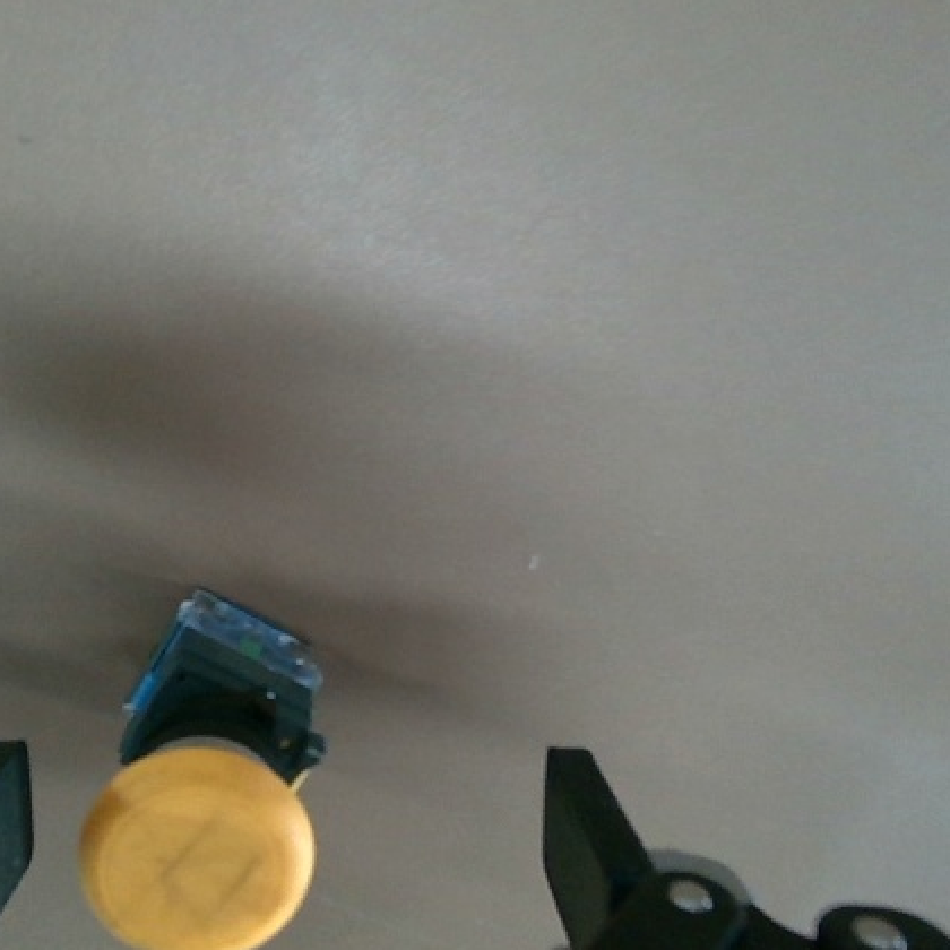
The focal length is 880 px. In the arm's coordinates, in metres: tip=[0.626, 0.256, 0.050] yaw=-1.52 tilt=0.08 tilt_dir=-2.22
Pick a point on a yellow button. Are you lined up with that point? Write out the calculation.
Yellow button: at (195, 867)
Where the gripper would land: (296, 769)
Gap right in the picture ≈ -0.017 m
Gap up in the picture ≈ -0.003 m
Picture right, in the arm's axes = (cos(yaw), sin(yaw)) = (cos(-1.52), sin(-1.52)) = (0.051, -0.999)
Picture up, in the arm's axes = (-sin(yaw), cos(yaw)) = (0.999, 0.051)
Move = gap right * picture right + gap up * picture up = -0.017 * (0.051, -0.999) + (-0.003) * (0.999, 0.051) = (-0.004, 0.017) m
Goal = tip + move = (0.626, 0.256) + (-0.004, 0.017) = (0.622, 0.273) m
Distance to move = sqrt((-0.004)^2 + 0.017^2) = 0.017 m
Lined up (within 0.02 m)? 0.017 < 0.02, so yes
